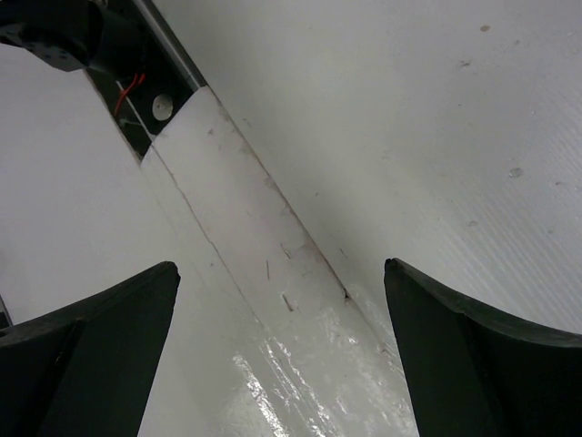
the depth at point x=281, y=274, in centimeters?
Answer:
34.0 cm
I want to know how far point x=216, y=96 is from the camera. Report lengths in centimeters.
Answer:
37.0 cm
am i right that point x=538, y=344 is further from camera than point x=306, y=229
True or false?
Answer:
false
depth of point x=18, y=35
Report lengths in centimeters.
Answer:
29.6 cm
Give the 3D distance separating point x=352, y=121 and point x=306, y=229. Report lengths in centimeters.
Answer:
10.3 cm
Depth of point x=468, y=225 from the viewer, in centimeters?
Answer:
26.9 cm
